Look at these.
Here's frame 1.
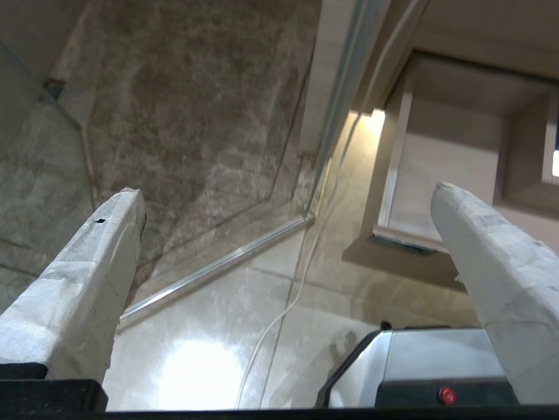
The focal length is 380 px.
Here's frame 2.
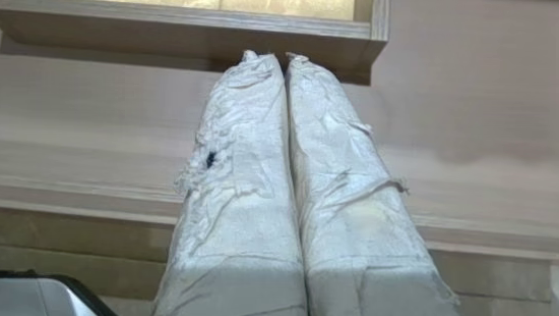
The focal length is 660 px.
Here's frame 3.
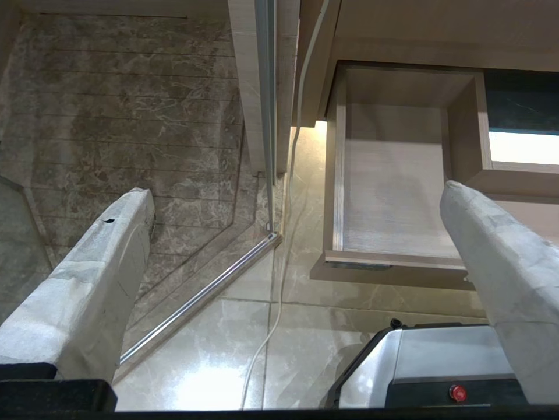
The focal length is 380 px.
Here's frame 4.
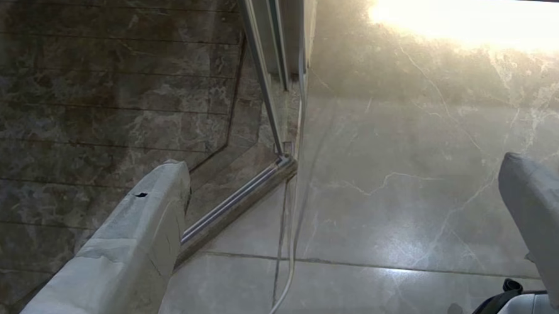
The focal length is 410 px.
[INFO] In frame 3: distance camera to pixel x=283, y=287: 96 centimeters
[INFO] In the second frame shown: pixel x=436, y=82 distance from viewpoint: 77 centimeters
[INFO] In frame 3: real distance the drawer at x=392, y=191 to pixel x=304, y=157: 33 centimeters
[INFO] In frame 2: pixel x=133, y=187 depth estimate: 73 centimeters
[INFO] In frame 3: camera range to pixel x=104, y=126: 106 centimeters
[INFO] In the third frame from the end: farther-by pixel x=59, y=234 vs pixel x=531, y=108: 19 centimeters
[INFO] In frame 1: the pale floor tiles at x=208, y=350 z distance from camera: 90 centimeters
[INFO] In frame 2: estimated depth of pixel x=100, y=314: 74 centimeters
